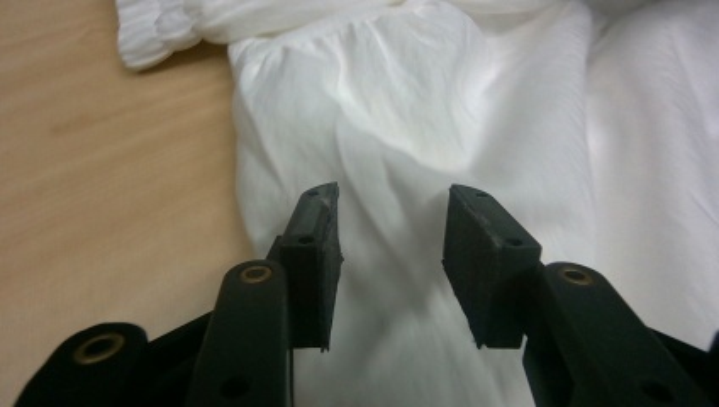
At which pixel can you see a white cloth, and how far away, in cm?
<397, 170>, 14 centimetres
Based on this photo, what's the distance between the spot at <70, 141> and the spot at <316, 190>? Report lengths in cm. Round it.
Best guess: 13 centimetres.
What's the distance from my viewpoint to the spot at <348, 197>? Report lengths in cm. Round it.
13 centimetres from the camera.
Give the pixel coordinates of the ruffled cuff.
<156, 33>
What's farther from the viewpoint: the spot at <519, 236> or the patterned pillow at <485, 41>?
I can't spot any patterned pillow.
